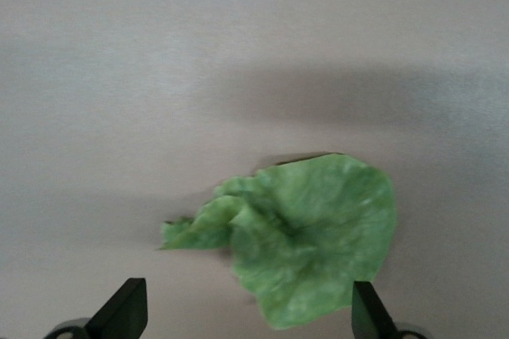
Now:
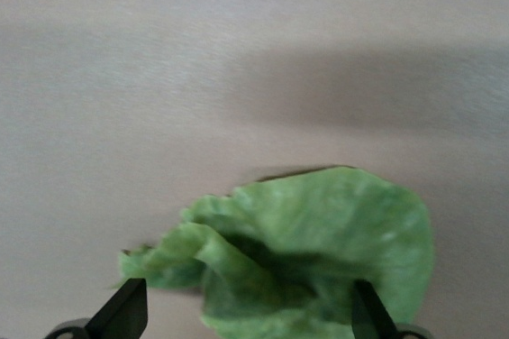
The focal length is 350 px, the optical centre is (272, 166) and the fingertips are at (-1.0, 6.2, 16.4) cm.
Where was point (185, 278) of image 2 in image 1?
[217, 240]
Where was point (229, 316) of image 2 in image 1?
[254, 265]
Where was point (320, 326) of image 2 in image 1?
[320, 269]
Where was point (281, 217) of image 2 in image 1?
[292, 191]
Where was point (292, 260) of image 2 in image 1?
[299, 220]
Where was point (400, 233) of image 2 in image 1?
[374, 199]
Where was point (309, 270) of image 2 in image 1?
[312, 229]
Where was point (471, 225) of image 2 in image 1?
[421, 192]
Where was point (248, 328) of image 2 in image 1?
[265, 277]
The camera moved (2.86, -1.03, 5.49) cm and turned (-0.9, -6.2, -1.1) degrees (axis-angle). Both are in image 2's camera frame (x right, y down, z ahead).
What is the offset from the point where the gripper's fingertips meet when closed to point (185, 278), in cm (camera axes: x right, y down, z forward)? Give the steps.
Match in image 1: (217, 240)
Lens distortion: small
Corrected for the turn = (217, 240) rotated by (0.9, 6.2, 1.1) degrees = (254, 233)
Parallax in x = 254 − 185 = 69 px
Pixels from centre = 254 − 272 = -18 px
Depth = (focal length × move right − pixels from centre × move ahead) / parallax = (350 × 2.86 − (-18) × 5.49) / 69 = (1001 − (-98.82)) / 69 = 1099.82 / 69 = 15.9 cm
Right of the camera = (x − centre x) × depth / focal length = (185 − 272) × 15.9 / 350 = -4.0 cm
Down from the camera = (y − centre y) × depth / focal length = (278 − 166) × 15.9 / 350 = 5.1 cm
Offset = (right, down, depth) − fingertips = (-4.0, 5.1, 15.9) − (-1.0, 6.2, 16.4) = (-3.0, -1.1, -0.5) cm
If I closed now, would that point be between the fingertips? maybe
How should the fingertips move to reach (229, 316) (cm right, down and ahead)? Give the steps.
Match in image 1: (254, 265)
Lens distortion: small
Corrected for the turn = (254, 265) rotated by (0.9, 6.2, 1.1) degrees = (290, 259)
Parallax in x = 290 − 229 = 61 px
Pixels from centre = 290 − 272 = 18 px
Depth = (focal length × move right − pixels from centre × move ahead) / parallax = (350 × 2.86 − 18 × 5.49) / 61 = (1001 − 98.82) / 61 = 902.18 / 61 = 14.8 cm
Right of the camera = (x − centre x) × depth / focal length = (229 − 272) × 14.8 / 350 = -1.8 cm
Down from the camera = (y − centre y) × depth / focal length = (316 − 166) × 14.8 / 350 = 6.3 cm
Offset = (right, down, depth) − fingertips = (-1.8, 6.3, 14.8) − (-1.0, 6.2, 16.4) = (-0.8, 0.1, -1.6) cm
If I closed now, would that point be between the fingertips? yes
